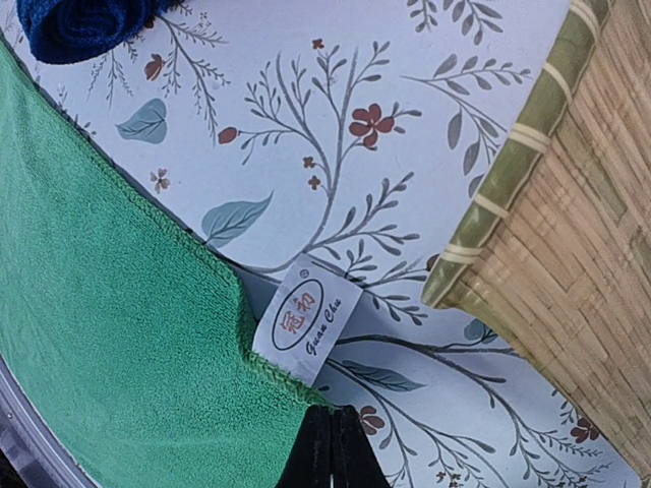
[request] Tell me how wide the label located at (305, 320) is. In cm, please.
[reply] 2.5
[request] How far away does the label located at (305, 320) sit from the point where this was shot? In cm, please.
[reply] 11.0
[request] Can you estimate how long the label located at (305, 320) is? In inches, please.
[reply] 1.5
